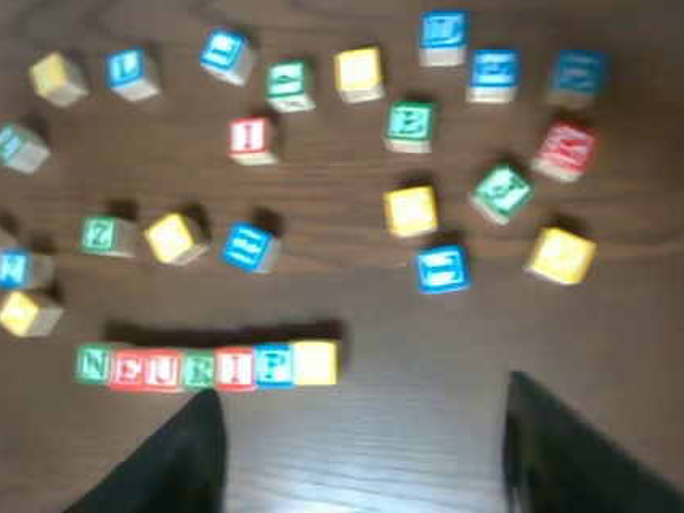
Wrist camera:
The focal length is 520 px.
To swap the places of the blue cube at pixel (442, 269) and the wooden cube at pixel (57, 76), which way in the image must the wooden cube at pixel (57, 76) move, left or right?
right
From the viewpoint of someone looking back toward the camera, is the block at pixel (564, 253) right of the yellow-faced cube at pixel (410, 205)?
no
Suppose the image is cut in two down the middle and only the left piece is saved. Is the wooden cube at pixel (57, 76) in the saved piece?
yes
